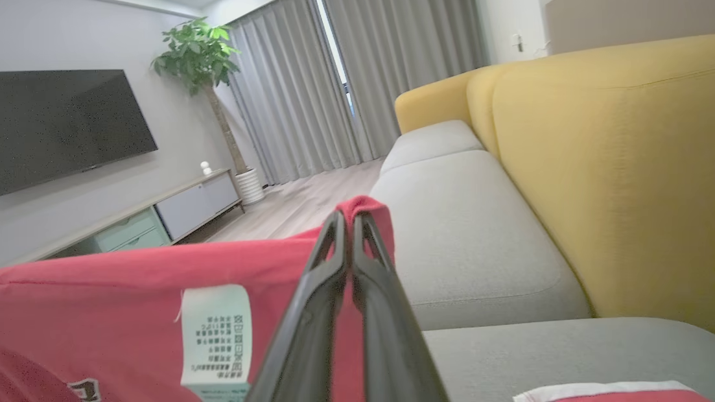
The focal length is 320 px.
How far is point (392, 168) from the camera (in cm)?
169.3
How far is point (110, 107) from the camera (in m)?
2.45
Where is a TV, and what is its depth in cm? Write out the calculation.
Location: (42, 124)
Opposite edges: (32, 71), (63, 177)
Apparent size = sqrt((63 - 32)**2 + (177 - 71)**2) = 110 px
True size ~ 72.4 cm
Depth = focal length * true size / apparent size = 320 * 72.4 / 110 = 210.6 cm
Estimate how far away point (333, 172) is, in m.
3.87
